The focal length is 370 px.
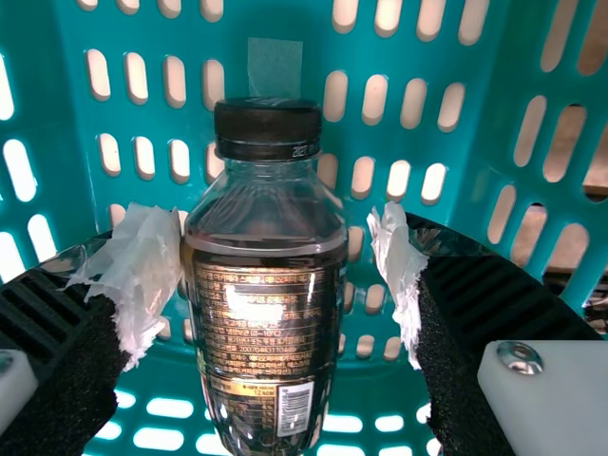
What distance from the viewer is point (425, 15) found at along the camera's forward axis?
0.152 m

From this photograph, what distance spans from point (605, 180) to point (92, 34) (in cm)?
24.6

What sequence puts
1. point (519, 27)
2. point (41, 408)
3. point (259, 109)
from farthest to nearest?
1. point (519, 27)
2. point (259, 109)
3. point (41, 408)

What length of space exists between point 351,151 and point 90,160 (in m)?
0.127

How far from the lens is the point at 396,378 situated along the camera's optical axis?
229 millimetres

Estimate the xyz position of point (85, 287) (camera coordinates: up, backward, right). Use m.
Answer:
(-0.016, -0.091, -0.054)

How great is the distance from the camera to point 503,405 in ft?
0.201

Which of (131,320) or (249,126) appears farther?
(249,126)

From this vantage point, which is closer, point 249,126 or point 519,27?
point 249,126

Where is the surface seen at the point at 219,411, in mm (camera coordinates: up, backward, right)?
(-75, -146, -33)

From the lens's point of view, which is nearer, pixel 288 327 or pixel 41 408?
pixel 41 408

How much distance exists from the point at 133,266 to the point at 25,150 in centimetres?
9.3

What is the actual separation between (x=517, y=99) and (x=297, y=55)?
92mm

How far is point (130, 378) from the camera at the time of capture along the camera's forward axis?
0.218 meters

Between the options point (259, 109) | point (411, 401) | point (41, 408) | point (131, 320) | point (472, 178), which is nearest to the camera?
point (41, 408)

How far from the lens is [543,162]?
13.6 centimetres

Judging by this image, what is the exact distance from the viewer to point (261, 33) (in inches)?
6.14

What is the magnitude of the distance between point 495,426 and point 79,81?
194 mm

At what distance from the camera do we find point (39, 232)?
0.163m

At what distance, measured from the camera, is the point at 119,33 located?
6.17 inches

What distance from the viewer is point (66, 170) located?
0.558 ft

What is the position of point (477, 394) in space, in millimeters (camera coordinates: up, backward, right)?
(-31, -67, 31)

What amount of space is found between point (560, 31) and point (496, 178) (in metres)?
0.058
